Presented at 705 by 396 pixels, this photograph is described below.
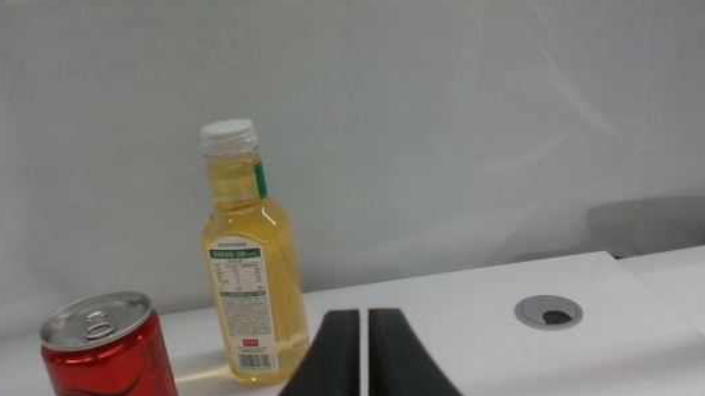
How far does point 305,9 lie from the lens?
0.539m

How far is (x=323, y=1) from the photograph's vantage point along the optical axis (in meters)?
0.539

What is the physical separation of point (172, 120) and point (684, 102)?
0.524 metres

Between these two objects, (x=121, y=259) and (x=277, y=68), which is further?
(x=121, y=259)

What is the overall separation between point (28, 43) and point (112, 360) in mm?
340

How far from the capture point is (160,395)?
1.090 feet

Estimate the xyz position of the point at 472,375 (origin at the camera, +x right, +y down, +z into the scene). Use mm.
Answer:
(91, 134, 457)

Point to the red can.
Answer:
(113, 366)

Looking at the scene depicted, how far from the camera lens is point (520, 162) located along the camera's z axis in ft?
2.070

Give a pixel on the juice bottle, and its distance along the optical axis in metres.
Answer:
(248, 258), 0.433 metres

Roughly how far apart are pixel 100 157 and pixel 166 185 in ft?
0.212

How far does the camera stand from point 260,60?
54.8 cm

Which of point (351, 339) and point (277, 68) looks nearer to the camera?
point (351, 339)

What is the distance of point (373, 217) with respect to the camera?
618 mm

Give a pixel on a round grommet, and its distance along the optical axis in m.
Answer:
[547,311], 0.529 m

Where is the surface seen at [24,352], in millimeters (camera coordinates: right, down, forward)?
(-309, 146, 561)

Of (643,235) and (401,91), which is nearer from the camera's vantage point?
(401,91)

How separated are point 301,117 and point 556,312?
28.9cm

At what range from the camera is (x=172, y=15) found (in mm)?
525

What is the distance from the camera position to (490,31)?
579 millimetres
